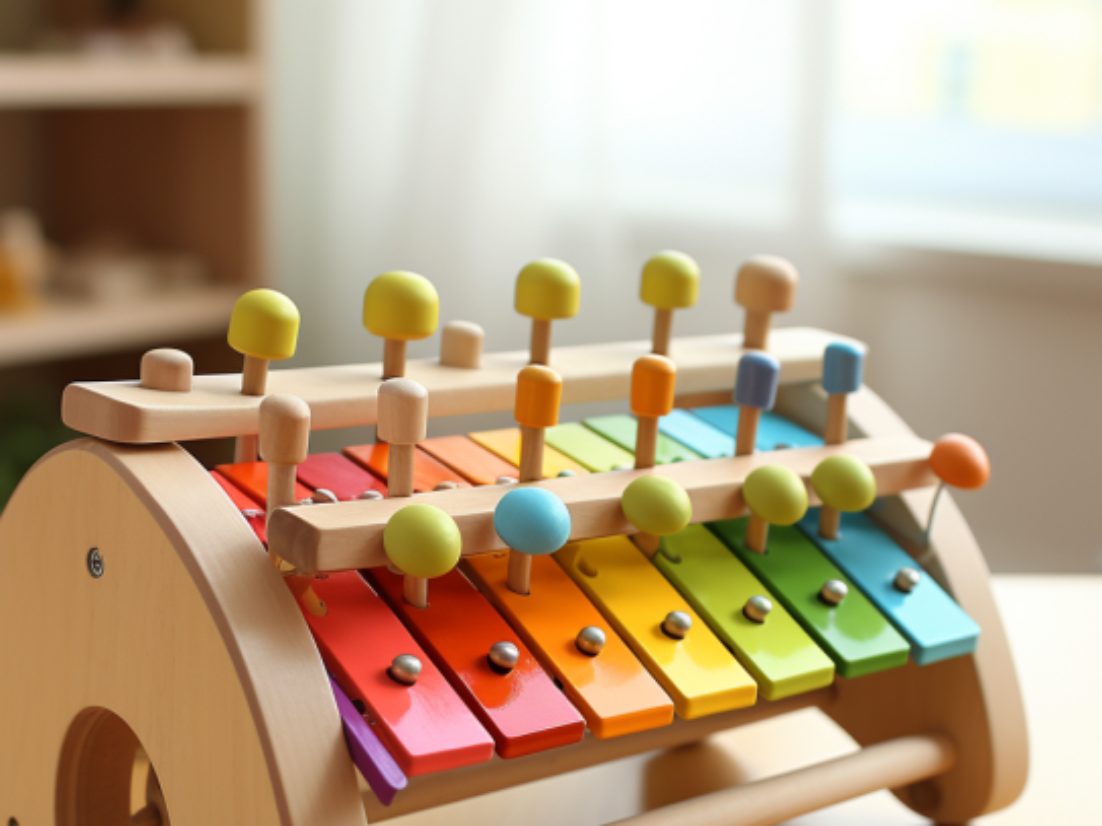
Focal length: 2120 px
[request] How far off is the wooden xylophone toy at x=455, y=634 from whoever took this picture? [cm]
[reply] Looks like 57.2 centimetres.
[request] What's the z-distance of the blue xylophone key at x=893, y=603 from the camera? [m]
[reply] Looks like 0.647 metres.
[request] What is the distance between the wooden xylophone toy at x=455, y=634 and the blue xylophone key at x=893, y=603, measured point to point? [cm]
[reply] That's roughly 15.2 centimetres.
